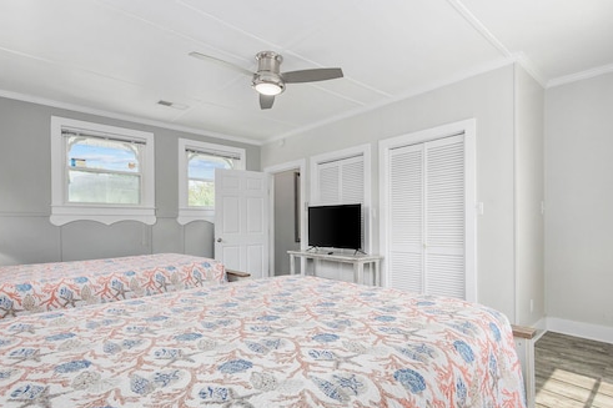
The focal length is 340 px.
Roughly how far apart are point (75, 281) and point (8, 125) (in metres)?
2.53

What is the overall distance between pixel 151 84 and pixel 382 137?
2.58 m

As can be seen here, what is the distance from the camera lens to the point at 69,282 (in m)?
2.51

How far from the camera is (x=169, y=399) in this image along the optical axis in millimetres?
725

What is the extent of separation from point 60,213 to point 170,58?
2.43 metres

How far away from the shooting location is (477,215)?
10.4 feet

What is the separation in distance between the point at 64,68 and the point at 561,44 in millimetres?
4381

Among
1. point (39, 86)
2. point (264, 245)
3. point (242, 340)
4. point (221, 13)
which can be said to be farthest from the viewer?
point (264, 245)

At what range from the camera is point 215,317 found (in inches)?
53.9

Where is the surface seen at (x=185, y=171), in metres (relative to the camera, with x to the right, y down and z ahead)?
(-1.77, -0.46, 5.17)

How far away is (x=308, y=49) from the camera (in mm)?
2911

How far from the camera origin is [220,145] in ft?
18.3

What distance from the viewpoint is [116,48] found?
296 cm

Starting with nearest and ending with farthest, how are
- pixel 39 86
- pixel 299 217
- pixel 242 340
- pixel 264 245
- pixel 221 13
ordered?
1. pixel 242 340
2. pixel 221 13
3. pixel 39 86
4. pixel 264 245
5. pixel 299 217

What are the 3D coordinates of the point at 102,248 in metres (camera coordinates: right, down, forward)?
(-2.55, 0.58, 4.40)

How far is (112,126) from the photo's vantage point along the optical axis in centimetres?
462

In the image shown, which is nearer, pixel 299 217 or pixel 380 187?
pixel 380 187

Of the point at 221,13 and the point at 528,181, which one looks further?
the point at 528,181

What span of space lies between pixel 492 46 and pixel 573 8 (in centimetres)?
60

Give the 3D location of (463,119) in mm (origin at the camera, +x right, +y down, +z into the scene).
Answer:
(1564, -829, 3347)

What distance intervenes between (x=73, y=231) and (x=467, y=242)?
14.7 feet

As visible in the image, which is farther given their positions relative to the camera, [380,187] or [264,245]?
[264,245]

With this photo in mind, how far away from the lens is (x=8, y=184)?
12.8 feet
